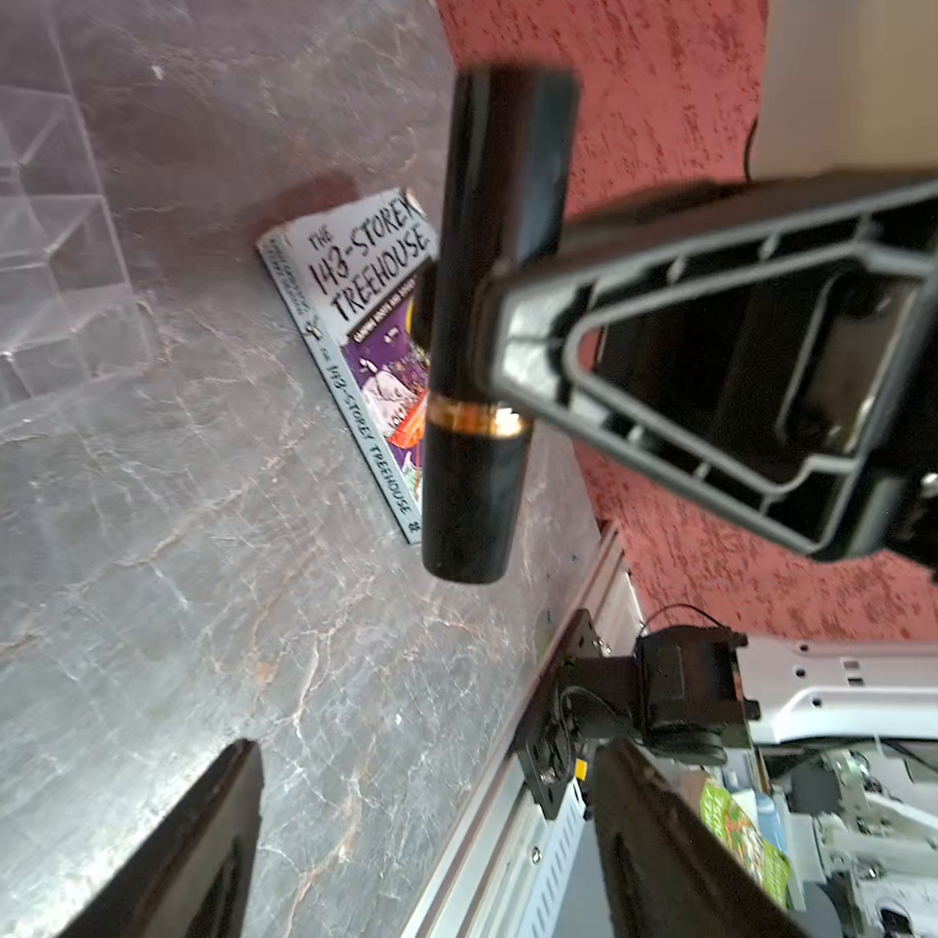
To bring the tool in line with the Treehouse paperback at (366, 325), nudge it left.
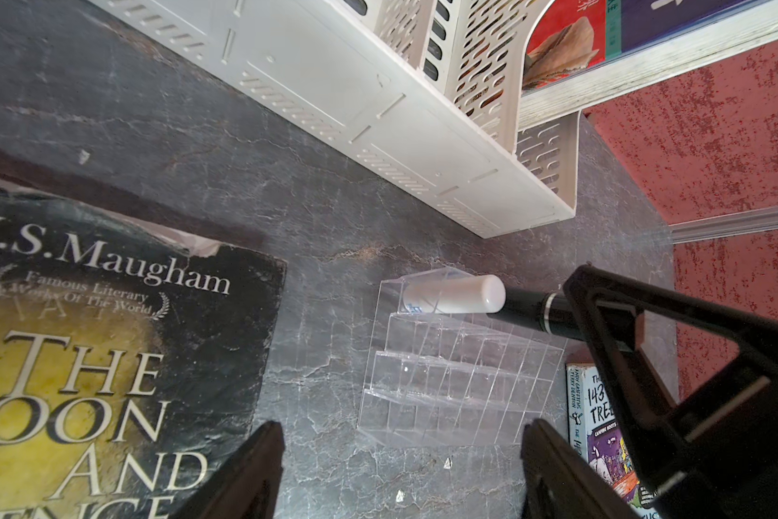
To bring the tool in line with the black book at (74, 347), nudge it left.
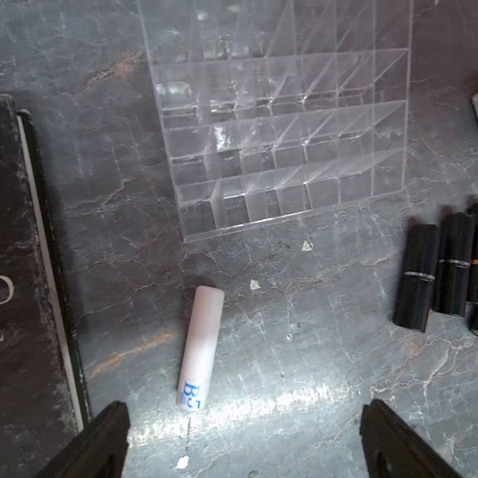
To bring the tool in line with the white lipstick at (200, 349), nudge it left.
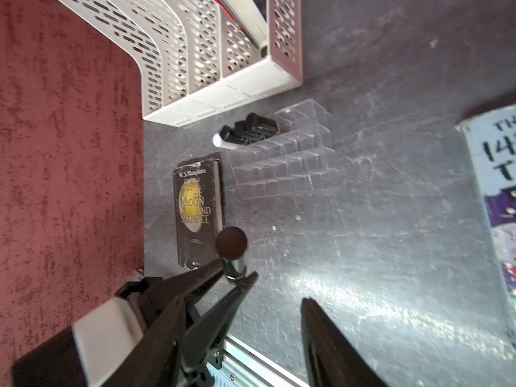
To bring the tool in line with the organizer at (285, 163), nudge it right.
